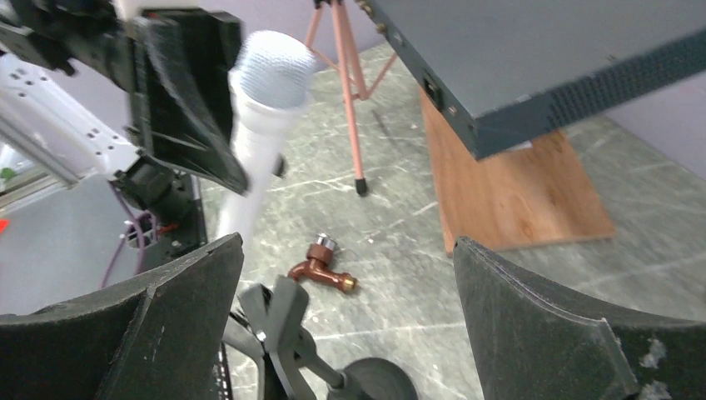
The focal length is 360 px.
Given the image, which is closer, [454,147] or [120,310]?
[120,310]

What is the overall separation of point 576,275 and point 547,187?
13.7 cm

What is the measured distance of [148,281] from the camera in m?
0.092

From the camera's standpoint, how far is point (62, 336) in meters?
0.060

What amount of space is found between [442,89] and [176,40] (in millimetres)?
184

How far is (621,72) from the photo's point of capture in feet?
0.772

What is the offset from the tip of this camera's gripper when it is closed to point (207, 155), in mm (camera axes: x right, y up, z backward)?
(-103, 50, -110)

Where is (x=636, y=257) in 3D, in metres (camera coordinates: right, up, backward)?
(0.356, -0.075, -0.459)

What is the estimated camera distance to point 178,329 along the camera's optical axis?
0.097 m

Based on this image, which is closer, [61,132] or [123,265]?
[61,132]

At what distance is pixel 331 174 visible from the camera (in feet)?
2.204

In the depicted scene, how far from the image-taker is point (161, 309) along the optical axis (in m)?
0.089

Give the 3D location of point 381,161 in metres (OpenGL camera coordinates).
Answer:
(0.041, 0.068, -0.663)

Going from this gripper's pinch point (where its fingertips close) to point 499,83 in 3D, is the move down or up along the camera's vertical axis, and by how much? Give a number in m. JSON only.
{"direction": "up", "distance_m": 0.096}

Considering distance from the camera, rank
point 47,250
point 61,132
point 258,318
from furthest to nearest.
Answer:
1. point 47,250
2. point 61,132
3. point 258,318

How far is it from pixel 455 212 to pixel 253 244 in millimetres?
337

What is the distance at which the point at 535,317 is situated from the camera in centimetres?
7.9

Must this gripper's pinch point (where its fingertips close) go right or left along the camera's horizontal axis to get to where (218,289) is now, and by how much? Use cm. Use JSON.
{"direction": "left", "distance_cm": 4.3}

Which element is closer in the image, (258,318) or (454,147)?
(258,318)

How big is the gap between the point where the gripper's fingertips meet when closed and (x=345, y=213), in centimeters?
46.0

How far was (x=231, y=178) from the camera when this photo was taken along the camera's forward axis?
0.260 m

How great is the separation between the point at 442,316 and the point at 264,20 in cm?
69.6

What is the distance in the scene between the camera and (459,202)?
1.822 ft

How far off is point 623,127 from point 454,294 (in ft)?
1.324

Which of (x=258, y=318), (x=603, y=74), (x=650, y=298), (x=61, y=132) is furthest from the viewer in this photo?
(x=61, y=132)

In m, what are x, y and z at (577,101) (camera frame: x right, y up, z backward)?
(0.148, 0.066, -0.243)

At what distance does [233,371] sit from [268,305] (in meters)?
0.370
